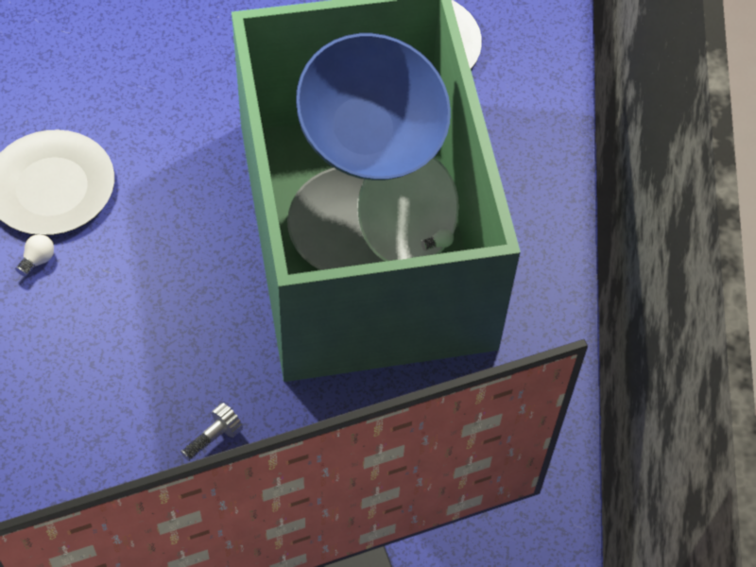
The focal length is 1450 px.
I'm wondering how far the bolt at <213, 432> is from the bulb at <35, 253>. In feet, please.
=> 1.1
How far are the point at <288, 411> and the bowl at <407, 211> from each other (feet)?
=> 0.9
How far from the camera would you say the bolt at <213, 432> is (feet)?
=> 5.4
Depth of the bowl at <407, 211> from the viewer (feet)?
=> 5.8
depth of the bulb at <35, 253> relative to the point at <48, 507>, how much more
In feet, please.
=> 2.1
